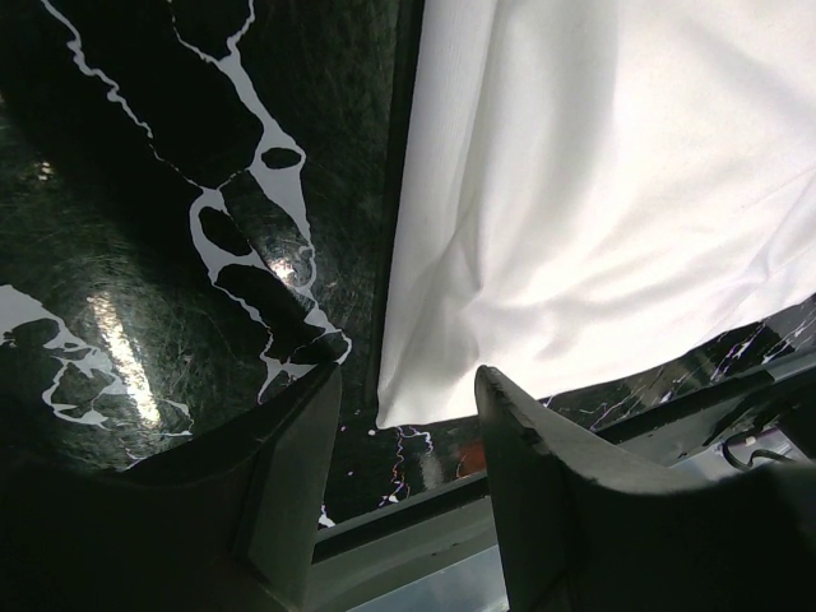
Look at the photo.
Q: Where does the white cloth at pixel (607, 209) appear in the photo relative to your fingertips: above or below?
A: above
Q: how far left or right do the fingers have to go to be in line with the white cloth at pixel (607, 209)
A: right 2.1 inches
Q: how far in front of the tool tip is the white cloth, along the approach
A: 0.9 inches
